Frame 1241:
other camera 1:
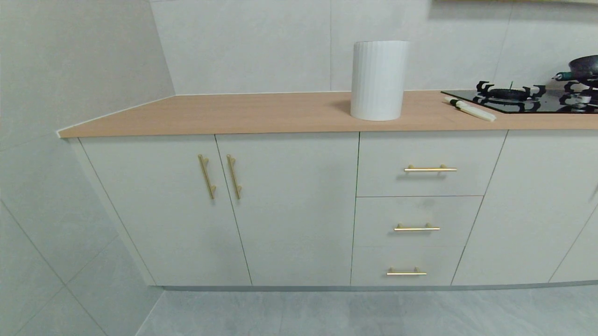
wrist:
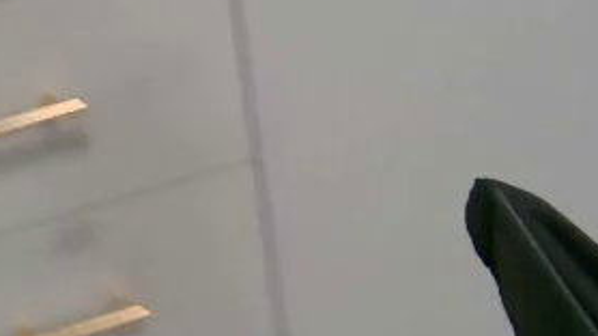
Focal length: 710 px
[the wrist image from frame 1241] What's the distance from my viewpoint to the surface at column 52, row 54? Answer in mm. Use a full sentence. The surface at column 52, row 54 sits 516 mm from the camera.
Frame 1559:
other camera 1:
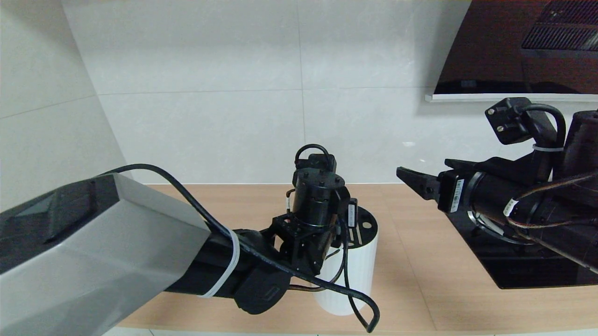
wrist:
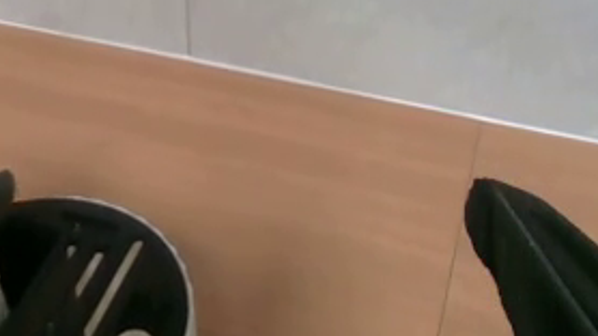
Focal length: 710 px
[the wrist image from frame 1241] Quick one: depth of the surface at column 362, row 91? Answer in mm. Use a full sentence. From where the picture was taken, the surface at column 362, row 91 is about 656 mm away.
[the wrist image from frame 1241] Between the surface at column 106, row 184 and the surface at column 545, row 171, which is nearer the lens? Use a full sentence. Between the surface at column 545, row 171 and the surface at column 106, row 184, the one closer to the camera is the surface at column 106, row 184.
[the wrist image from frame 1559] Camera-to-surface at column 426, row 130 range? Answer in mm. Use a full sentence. From where the picture was taken, the surface at column 426, row 130 is about 748 mm away.
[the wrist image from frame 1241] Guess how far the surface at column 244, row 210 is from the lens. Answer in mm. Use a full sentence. The surface at column 244, row 210 sits 677 mm from the camera.
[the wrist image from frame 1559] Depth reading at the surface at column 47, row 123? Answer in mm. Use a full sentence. The estimated depth of the surface at column 47, row 123 from the camera is 733 mm.
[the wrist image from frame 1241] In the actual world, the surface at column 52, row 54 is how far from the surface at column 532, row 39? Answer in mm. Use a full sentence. The distance separating the surface at column 52, row 54 and the surface at column 532, row 39 is roughly 433 mm.
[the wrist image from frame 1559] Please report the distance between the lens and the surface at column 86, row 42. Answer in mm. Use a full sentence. The surface at column 86, row 42 lies at roughly 841 mm from the camera.
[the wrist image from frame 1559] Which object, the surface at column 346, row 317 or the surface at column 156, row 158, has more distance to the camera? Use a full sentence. Of the pair the surface at column 346, row 317 and the surface at column 156, row 158, the one farther out is the surface at column 156, row 158.
